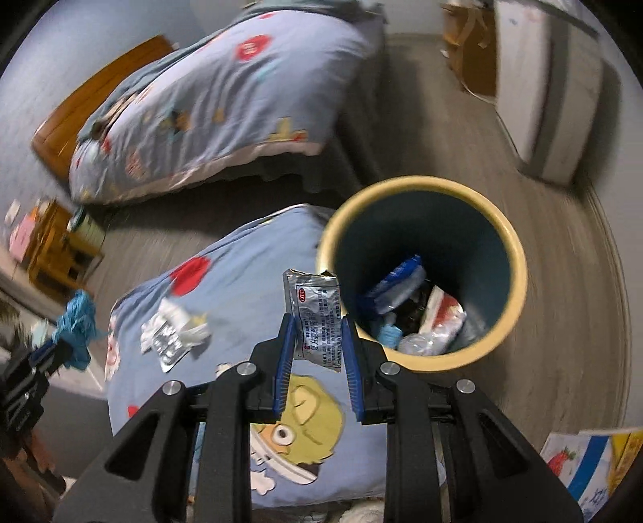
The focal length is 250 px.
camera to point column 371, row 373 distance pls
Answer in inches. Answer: 3
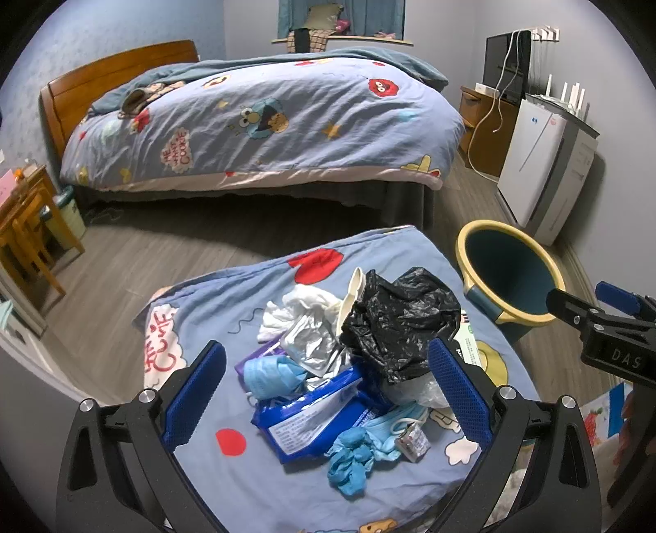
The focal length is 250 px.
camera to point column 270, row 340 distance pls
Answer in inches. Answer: 13
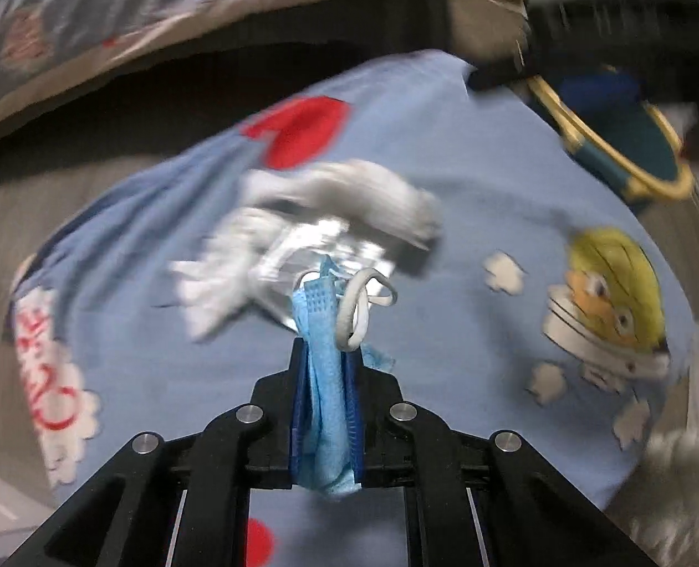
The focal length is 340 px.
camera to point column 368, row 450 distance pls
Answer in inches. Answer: 3
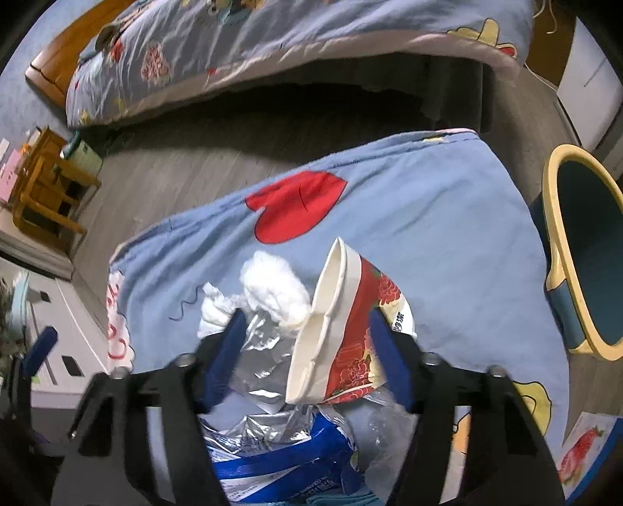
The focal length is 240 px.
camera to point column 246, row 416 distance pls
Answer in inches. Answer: 7
